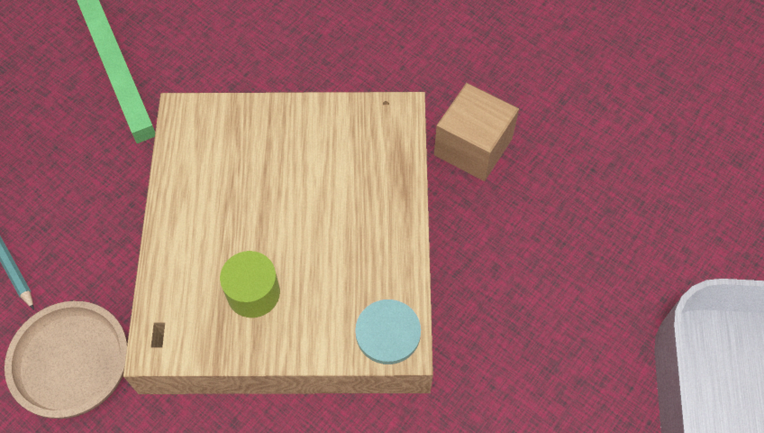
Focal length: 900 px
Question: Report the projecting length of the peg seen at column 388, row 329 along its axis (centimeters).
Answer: 0.6

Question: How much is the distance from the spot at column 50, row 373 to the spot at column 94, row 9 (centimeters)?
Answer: 30.5

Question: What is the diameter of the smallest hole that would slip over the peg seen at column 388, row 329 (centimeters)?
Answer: 4.2

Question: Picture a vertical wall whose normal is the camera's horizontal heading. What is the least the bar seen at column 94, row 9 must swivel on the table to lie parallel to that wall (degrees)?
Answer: 64

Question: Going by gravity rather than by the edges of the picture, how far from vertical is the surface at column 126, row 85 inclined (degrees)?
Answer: 90

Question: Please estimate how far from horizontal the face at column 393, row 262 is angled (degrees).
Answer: 0

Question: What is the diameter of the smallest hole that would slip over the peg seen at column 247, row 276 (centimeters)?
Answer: 3.5

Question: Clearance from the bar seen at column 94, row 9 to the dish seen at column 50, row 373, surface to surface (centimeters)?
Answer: 13.7

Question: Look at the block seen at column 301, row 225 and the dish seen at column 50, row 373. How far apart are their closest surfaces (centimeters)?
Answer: 0.8

